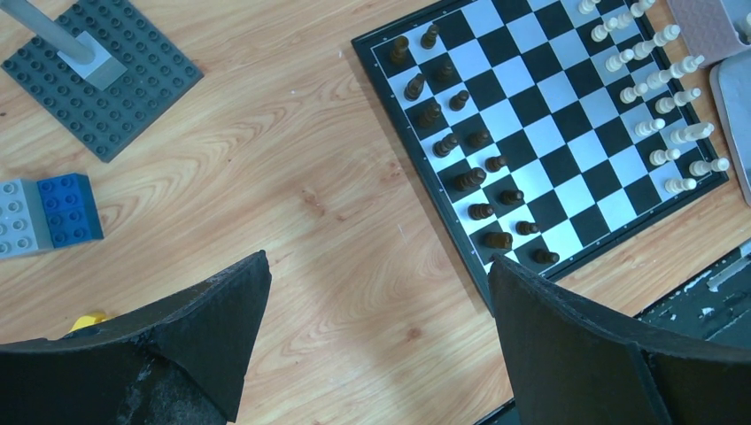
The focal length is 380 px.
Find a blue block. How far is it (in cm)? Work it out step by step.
Position in the image: (69, 204)
Endpoints: (62, 176), (78, 242)
Size in the image = √((78 − 62)² + (242 − 176)²) = 68 px
Real size ≈ 6.3 cm
Distance = focal length × real size ÷ size in the image = 380 × 6.3 ÷ 68 = 35.2 cm
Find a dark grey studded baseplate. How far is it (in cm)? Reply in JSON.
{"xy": [105, 117], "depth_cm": 36.4}
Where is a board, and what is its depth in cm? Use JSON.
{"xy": [522, 52], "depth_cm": 40.6}
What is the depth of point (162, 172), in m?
0.377
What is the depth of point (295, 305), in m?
0.385
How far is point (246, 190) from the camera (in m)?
0.385
